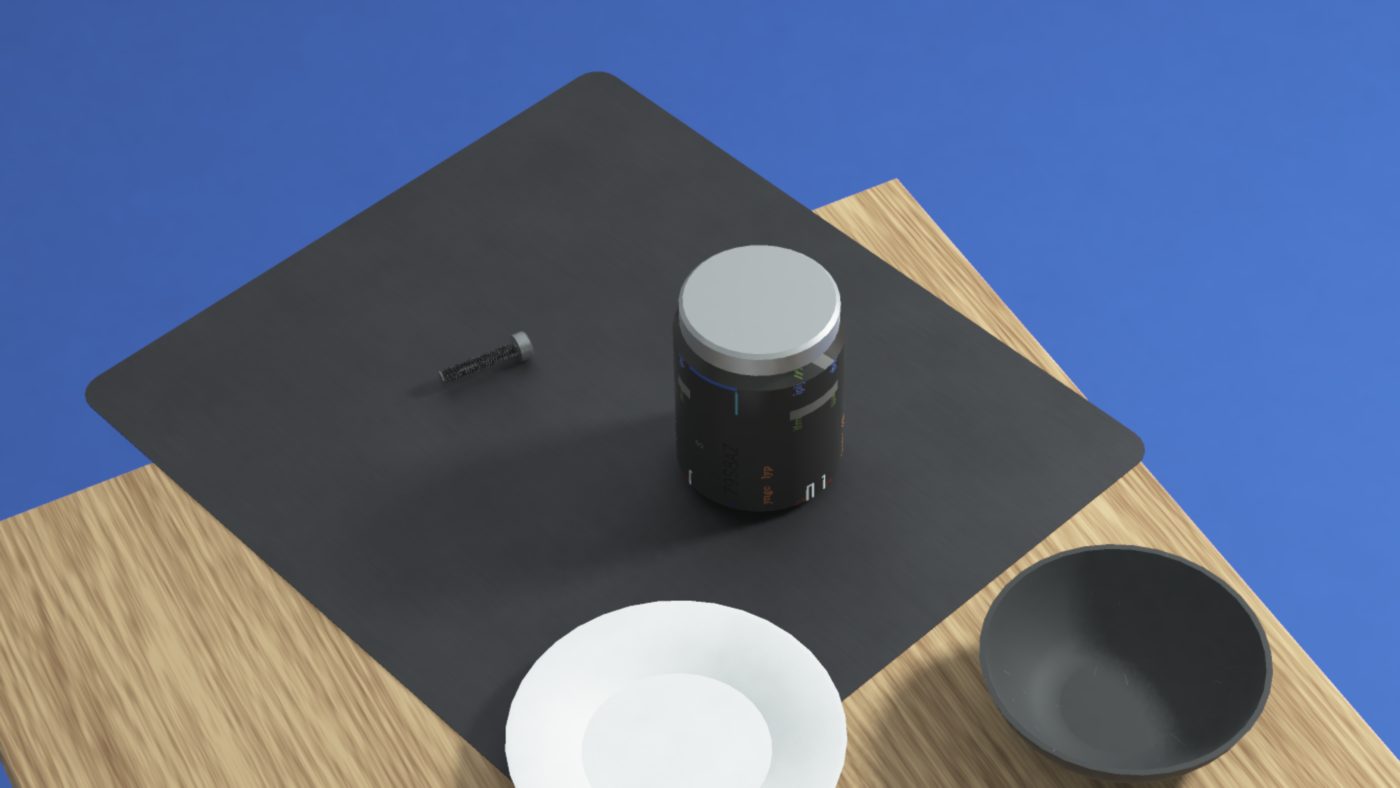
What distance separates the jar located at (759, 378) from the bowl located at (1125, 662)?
~0.22 meters
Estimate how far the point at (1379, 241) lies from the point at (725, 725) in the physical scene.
~1.27 meters
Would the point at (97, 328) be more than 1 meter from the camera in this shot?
yes
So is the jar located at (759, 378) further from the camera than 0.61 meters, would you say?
yes
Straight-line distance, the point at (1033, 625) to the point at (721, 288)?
~0.22 meters
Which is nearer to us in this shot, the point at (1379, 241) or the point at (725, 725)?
the point at (725, 725)
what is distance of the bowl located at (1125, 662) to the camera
~1.41 meters
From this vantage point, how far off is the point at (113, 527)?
~1.48 meters
